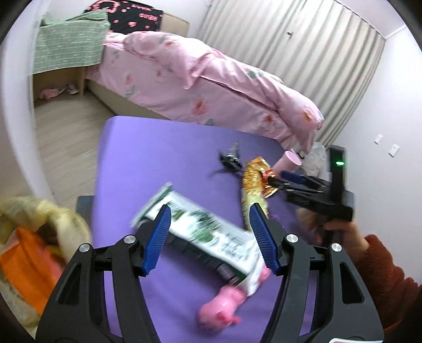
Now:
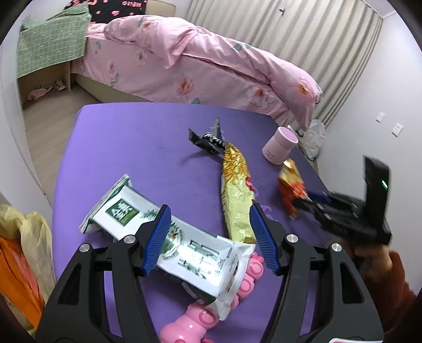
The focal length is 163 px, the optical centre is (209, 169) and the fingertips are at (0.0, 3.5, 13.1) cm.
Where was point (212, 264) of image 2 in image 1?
[242, 251]
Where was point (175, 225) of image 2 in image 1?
[215, 222]
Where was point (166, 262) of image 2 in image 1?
[210, 248]
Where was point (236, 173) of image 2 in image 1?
[254, 187]
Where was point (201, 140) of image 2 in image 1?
[224, 160]
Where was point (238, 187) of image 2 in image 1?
[256, 198]
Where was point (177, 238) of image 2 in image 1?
[217, 231]
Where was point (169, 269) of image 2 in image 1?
[214, 253]
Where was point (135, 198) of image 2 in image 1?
[182, 200]
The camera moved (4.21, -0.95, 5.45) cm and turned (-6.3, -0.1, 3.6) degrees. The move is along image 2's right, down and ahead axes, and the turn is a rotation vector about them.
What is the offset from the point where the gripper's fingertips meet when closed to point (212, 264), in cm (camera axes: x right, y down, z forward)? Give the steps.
Same point in image 1: (242, 251)
Lens distortion: significant, but it mostly cancels in the depth
Without the rotation = (242, 251) rotated by (6.3, 0.1, -3.6) degrees = (245, 228)
Parallax in y = 228 − 264 = -36 px
Pixels from centre = 228 − 169 = 59 px
Depth = (focal length × move down − pixels from centre × move ahead) ÷ parallax = (163 × (-0.95) − 59 × 5.45) ÷ (-36) = (-154.85 − 321.55) ÷ (-36) = -476.4 ÷ (-36) = 13.2 cm
Right of the camera ≈ 0.3 cm
Down from the camera ≈ 8.8 cm
From the fingertips = (right, down, depth) − fingertips = (0.3, 8.8, 13.2) − (0.0, 3.5, 13.1) = (0.3, 5.3, 0.1) cm
Would the fingertips close on that exact spot? no
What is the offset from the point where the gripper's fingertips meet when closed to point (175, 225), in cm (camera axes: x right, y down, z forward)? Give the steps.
Same point in image 1: (215, 222)
Lens distortion: small
Without the rotation = (215, 222) rotated by (6.3, 0.1, -3.6) degrees = (218, 202)
Parallax in x = 218 − 175 = 43 px
Pixels from centre = 218 − 209 = 9 px
Depth = (focal length × move right − pixels from centre × move ahead) ÷ parallax = (163 × 4.21 − 9 × 5.45) ÷ 43 = (686.23 − 49.05) ÷ 43 = 637.18 ÷ 43 = 14.8 cm
Right of the camera ≈ -3.2 cm
Down from the camera ≈ 5.4 cm
From the fingertips = (right, down, depth) − fingertips = (-3.2, 5.4, 14.8) − (0.0, 3.5, 13.1) = (-3.2, 1.9, 1.7) cm
Would the fingertips close on that exact spot? no
